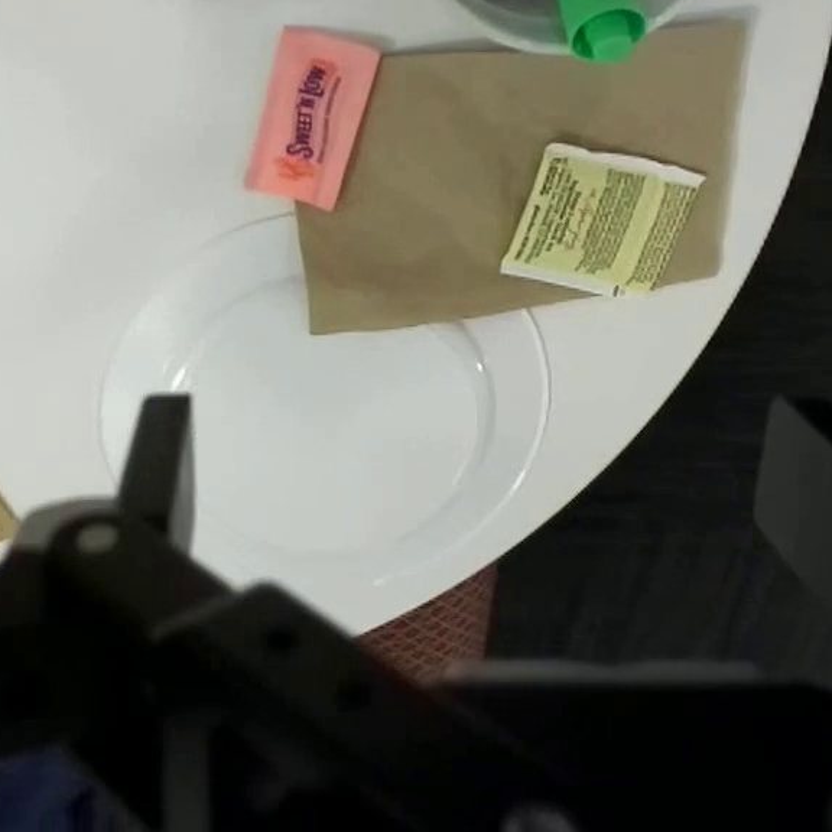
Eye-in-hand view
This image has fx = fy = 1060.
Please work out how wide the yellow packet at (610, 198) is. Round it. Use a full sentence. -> The estimated width of the yellow packet at (610, 198) is 6 cm.
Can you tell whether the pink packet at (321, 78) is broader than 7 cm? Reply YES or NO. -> NO.
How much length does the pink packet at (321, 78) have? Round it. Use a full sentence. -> Tip to tip, the pink packet at (321, 78) measures about 6 cm.
